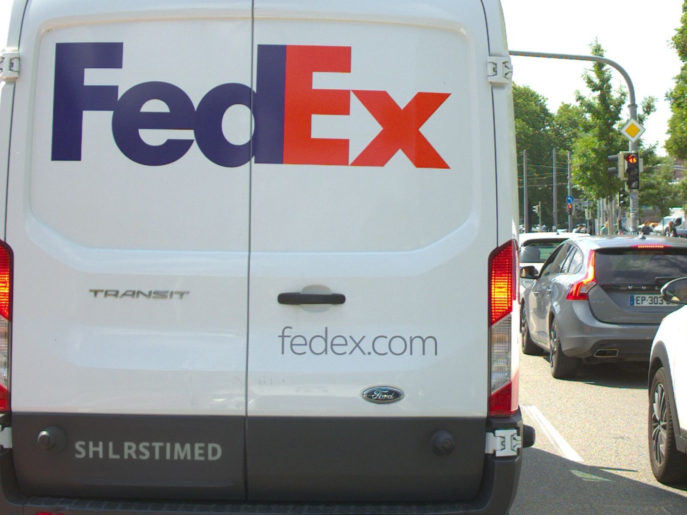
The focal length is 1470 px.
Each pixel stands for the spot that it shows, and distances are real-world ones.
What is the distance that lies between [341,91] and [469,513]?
60.1 inches

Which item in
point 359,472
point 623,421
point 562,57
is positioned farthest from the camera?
point 562,57

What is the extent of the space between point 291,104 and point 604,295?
944cm

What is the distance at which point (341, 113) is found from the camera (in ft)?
17.0

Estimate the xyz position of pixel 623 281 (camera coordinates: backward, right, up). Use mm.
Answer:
(-14080, 2686, -227)

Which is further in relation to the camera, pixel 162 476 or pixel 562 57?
pixel 562 57

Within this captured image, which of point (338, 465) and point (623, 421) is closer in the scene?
point (338, 465)

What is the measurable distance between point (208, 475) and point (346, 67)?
1525 millimetres

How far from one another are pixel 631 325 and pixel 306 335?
31.1ft

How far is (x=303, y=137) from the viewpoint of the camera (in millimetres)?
5227

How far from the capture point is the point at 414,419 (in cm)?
514

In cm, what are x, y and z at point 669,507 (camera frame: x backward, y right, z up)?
(-812, 180, -137)

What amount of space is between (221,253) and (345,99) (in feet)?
2.31

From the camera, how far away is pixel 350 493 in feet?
16.8

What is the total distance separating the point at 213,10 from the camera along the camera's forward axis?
17.2ft

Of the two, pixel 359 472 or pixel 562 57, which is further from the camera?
pixel 562 57

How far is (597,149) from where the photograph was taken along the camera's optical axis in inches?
1607

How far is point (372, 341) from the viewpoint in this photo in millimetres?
5146

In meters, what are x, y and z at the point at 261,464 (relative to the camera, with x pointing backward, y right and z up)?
(-5.13, -0.28, -0.72)

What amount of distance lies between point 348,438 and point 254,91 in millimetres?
1260

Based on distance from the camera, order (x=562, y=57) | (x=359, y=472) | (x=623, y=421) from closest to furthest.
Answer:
(x=359, y=472)
(x=623, y=421)
(x=562, y=57)

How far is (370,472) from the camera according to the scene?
5.06 metres

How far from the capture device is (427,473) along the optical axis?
16.7 ft
